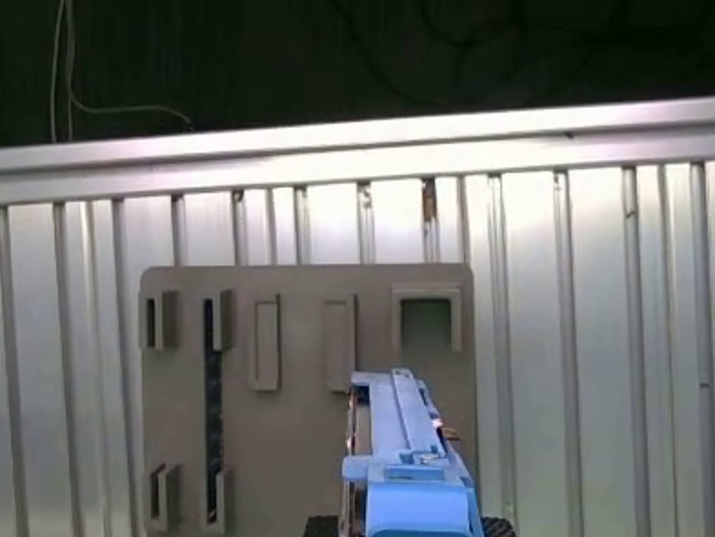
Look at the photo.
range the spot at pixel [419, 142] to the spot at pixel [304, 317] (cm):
12.7
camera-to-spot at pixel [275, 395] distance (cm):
44.1
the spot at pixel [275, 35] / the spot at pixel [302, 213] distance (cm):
93.1
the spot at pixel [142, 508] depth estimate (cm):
43.4
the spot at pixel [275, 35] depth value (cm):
129.2
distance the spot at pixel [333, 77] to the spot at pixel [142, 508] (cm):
97.7
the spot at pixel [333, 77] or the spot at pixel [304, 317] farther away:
spot at pixel [333, 77]
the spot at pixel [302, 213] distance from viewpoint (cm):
45.1
